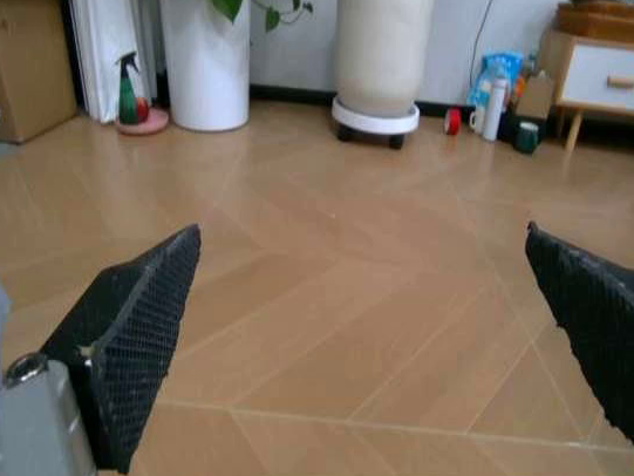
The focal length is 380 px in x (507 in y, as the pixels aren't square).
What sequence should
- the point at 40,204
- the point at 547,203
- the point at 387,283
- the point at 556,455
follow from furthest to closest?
the point at 547,203
the point at 40,204
the point at 387,283
the point at 556,455

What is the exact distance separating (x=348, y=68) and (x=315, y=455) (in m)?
1.30

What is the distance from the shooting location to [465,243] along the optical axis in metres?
1.13

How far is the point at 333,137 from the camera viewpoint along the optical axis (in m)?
1.76

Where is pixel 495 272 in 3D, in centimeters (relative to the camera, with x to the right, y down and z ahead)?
(48.9, 7.0, 103.0)

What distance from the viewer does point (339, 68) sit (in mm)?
1684

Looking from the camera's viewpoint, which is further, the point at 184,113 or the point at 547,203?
the point at 184,113

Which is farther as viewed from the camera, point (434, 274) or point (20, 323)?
point (434, 274)

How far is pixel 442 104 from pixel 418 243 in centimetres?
124.7

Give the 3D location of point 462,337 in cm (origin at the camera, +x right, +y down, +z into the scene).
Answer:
(32.2, 16.4, 83.5)

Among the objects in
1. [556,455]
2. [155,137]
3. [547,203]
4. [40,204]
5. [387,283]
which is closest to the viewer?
[556,455]

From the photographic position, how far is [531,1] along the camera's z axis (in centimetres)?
191.8

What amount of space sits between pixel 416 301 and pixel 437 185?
62.7cm

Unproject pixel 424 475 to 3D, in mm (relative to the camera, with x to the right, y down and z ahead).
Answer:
(170, 278, 593)

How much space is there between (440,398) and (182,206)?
0.85m

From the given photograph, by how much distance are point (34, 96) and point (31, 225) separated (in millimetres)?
675

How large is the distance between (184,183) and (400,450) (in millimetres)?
980

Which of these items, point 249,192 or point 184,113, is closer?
point 249,192

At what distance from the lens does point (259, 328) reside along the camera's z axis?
813mm

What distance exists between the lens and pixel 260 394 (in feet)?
2.27

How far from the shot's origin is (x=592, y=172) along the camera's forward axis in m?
1.65

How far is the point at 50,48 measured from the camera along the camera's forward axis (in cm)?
153.6

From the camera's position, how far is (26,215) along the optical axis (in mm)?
1075
